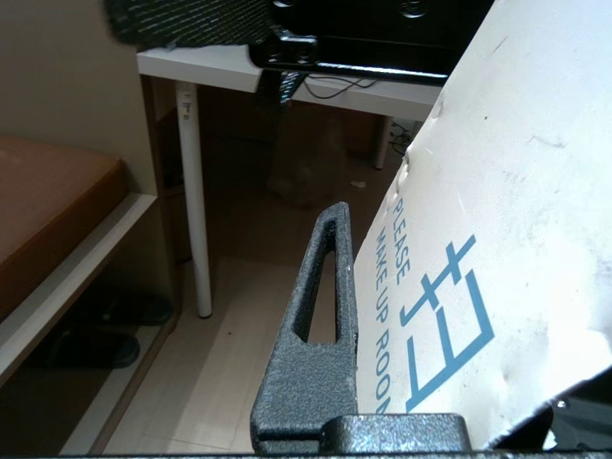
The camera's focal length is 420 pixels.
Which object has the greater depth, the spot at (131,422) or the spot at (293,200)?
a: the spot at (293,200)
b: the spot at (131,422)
a
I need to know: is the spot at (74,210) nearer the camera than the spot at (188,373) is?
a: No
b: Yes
b
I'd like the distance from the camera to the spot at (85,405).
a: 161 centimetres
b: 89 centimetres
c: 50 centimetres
b
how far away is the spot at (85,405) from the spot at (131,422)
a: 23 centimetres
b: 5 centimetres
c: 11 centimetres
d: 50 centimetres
c
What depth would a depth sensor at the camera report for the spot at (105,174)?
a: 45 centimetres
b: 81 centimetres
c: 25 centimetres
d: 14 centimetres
b
